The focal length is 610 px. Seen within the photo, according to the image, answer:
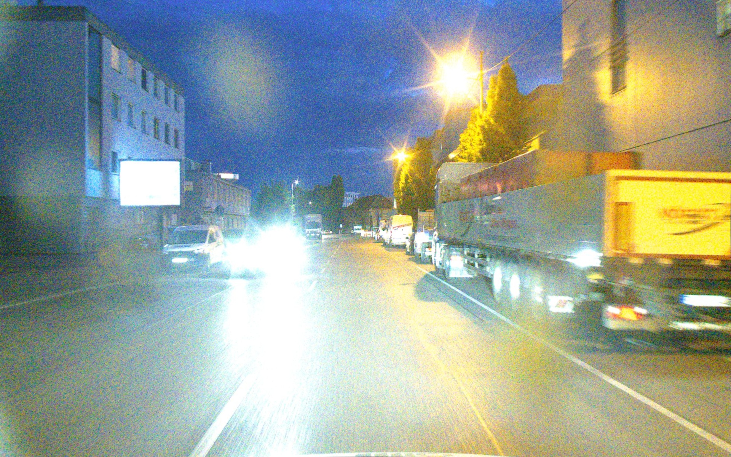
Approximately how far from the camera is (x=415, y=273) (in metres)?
20.8

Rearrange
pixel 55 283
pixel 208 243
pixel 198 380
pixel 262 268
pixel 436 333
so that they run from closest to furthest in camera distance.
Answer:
pixel 198 380 → pixel 436 333 → pixel 55 283 → pixel 262 268 → pixel 208 243

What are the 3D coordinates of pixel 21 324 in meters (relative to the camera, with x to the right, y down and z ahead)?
(-6.11, 1.65, 10.71)

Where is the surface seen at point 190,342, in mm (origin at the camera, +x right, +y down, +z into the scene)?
(-2425, 1505, 8232)

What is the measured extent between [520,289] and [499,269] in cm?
131

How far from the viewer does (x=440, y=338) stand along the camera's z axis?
873 cm

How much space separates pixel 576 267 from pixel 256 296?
7.72 m

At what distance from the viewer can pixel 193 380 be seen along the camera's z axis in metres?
6.22

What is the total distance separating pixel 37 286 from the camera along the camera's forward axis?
56.7 ft

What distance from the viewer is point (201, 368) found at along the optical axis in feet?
22.1

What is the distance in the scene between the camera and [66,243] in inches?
1353

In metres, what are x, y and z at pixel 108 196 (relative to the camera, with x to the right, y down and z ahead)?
(-16.01, -1.62, 37.39)

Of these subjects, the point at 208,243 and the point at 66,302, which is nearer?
the point at 66,302

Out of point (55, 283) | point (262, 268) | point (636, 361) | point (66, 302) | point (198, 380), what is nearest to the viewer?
point (198, 380)

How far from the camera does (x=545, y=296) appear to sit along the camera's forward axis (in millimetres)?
9898

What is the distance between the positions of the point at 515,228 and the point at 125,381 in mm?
7319

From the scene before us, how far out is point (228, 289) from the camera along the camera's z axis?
15.8 m

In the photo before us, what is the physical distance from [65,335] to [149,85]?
3948 centimetres

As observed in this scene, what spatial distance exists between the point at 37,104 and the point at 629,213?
116ft

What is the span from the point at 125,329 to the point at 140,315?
5.20 ft

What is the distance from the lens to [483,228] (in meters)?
13.9

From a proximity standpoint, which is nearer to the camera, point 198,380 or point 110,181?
point 198,380

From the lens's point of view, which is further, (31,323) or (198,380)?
(31,323)
